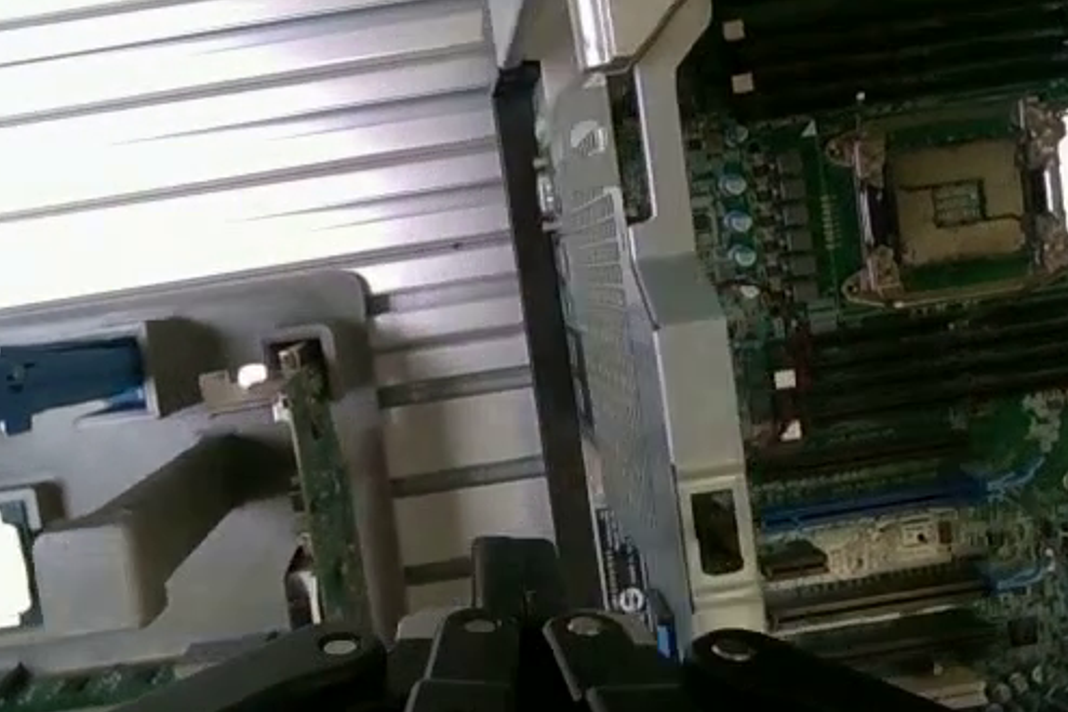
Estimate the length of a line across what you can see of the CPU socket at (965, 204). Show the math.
True size ~ 8.1 cm
Opposite edges: (860, 216), (1062, 193)
Size in the image = sqrt((1062 - 860)**2 + (216 - 193)**2) = 203 px
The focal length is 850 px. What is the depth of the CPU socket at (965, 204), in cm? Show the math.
Depth = focal length * true size / size in the image = 850 * 8.1 / 203 = 33.9 cm
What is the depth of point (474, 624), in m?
0.11
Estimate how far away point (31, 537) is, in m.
0.36
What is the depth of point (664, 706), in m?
0.09
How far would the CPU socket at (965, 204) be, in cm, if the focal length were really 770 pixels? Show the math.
Depth = focal length * true size / size in the image = 770 * 8.1 / 203 = 30.7 cm
